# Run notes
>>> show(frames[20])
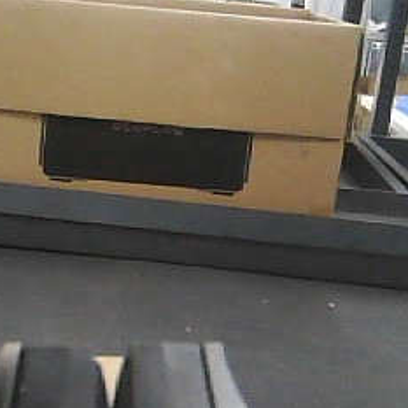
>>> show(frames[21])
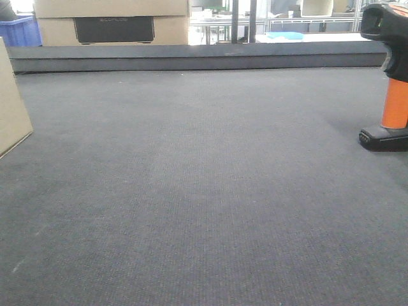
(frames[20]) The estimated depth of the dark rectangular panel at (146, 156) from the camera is 1019 mm.
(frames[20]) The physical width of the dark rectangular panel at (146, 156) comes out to 74 mm.
